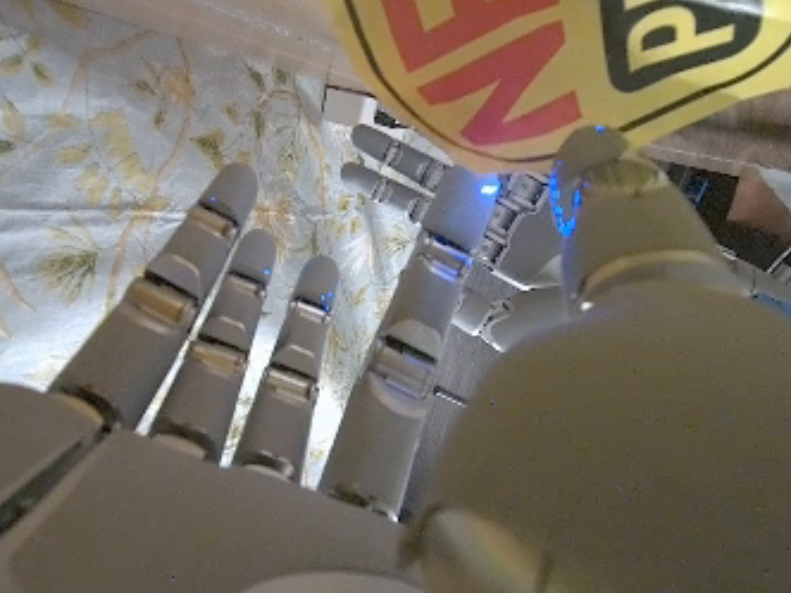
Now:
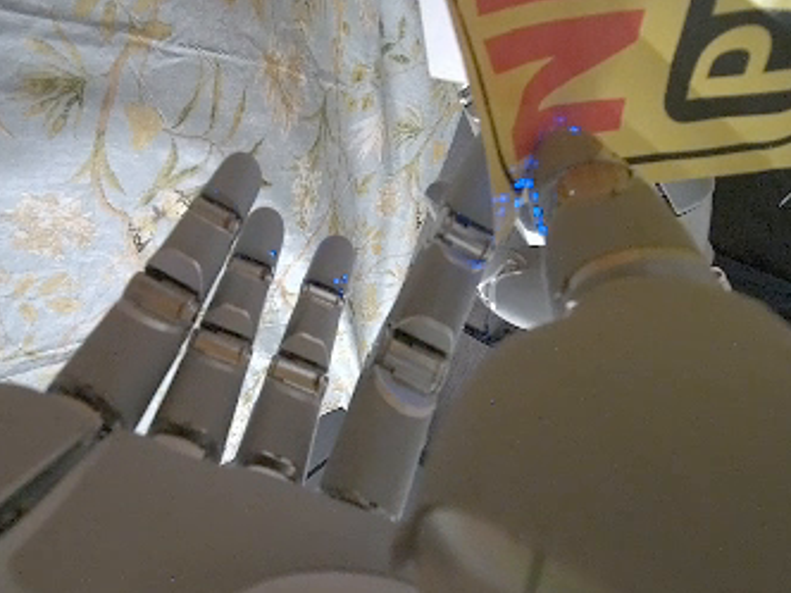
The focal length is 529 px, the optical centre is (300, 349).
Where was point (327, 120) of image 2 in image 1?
[318, 247]
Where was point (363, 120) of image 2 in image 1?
[352, 241]
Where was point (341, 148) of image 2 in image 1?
[334, 269]
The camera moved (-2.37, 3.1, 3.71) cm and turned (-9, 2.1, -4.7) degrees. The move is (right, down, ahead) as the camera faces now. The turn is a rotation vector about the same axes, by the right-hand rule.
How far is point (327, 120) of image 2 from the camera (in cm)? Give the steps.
Match in image 1: (318, 247)
Lens distortion: small, but non-square pixels can throw off triangulation
Depth ≈ 75.2 cm
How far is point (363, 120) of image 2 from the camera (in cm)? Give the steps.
Match in image 1: (352, 241)
Lens distortion: small, but non-square pixels can throw off triangulation
Depth ≈ 85.5 cm
